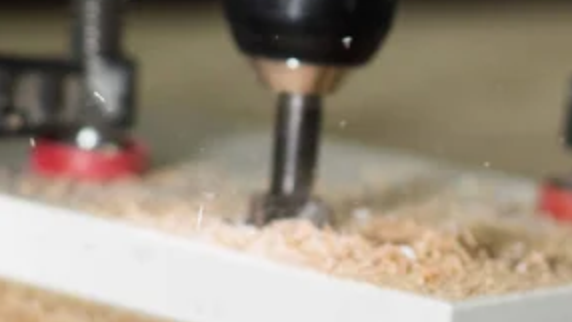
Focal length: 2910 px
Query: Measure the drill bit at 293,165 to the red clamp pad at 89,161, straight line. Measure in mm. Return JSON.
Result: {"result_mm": 74}
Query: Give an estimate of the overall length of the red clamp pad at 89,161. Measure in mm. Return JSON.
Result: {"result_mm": 31}
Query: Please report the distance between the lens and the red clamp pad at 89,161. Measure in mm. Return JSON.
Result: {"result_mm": 753}
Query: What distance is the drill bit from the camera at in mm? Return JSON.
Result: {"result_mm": 702}
